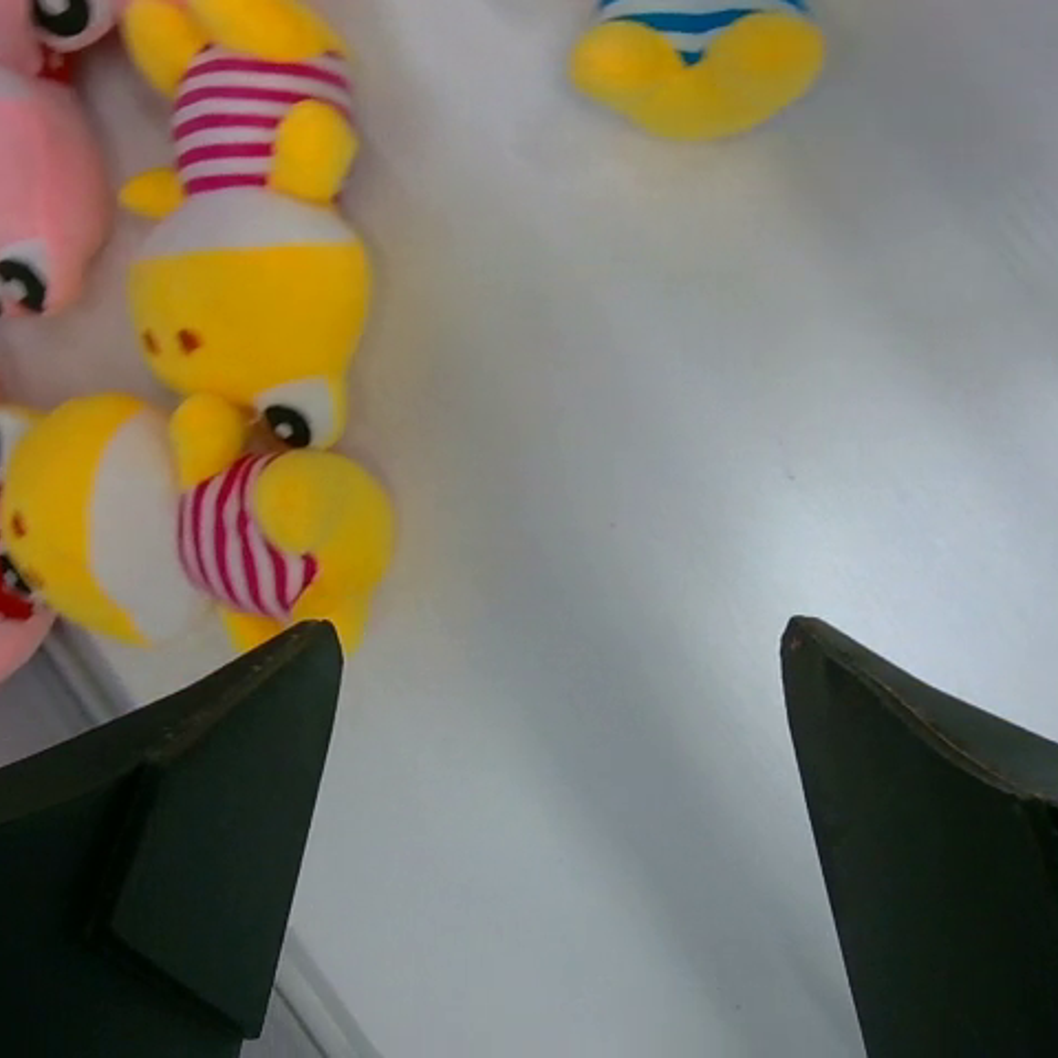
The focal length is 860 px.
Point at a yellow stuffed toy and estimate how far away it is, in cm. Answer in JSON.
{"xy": [139, 516], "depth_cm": 36.8}
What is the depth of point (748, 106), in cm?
33.7
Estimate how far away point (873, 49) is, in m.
0.371
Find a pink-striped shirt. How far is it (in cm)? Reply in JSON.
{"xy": [234, 100], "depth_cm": 34.8}
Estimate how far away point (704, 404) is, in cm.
39.7
